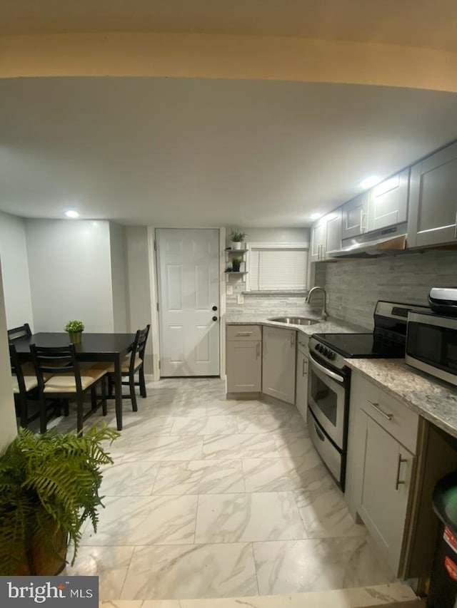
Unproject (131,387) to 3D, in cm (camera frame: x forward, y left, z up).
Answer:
(261, 99, -86)

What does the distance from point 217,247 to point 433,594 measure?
3179mm

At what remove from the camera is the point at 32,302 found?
9.82ft

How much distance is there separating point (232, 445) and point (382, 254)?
75.5 inches

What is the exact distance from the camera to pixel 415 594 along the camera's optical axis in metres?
1.11

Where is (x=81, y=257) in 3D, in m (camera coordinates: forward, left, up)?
(2.97, 1.72, 0.54)

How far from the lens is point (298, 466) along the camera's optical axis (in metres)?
1.89

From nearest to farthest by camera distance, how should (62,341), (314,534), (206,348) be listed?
(314,534) < (62,341) < (206,348)

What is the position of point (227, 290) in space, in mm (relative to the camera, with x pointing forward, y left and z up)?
(3385, 14, 180)

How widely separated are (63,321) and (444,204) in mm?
3581

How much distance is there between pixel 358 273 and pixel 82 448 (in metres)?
2.54

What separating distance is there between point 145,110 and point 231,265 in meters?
2.34

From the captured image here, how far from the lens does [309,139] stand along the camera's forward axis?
1169 mm

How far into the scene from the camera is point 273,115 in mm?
1003

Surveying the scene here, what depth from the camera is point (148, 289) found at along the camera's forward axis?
3.36 meters

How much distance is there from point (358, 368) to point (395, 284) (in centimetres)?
99

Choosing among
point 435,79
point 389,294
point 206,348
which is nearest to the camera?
point 435,79

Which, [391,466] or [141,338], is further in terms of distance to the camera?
[141,338]

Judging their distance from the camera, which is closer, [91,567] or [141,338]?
[91,567]

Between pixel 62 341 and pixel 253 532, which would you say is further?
pixel 62 341

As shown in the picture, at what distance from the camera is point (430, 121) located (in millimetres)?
1043

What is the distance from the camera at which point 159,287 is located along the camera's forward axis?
340 centimetres

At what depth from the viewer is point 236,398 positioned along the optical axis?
9.64ft
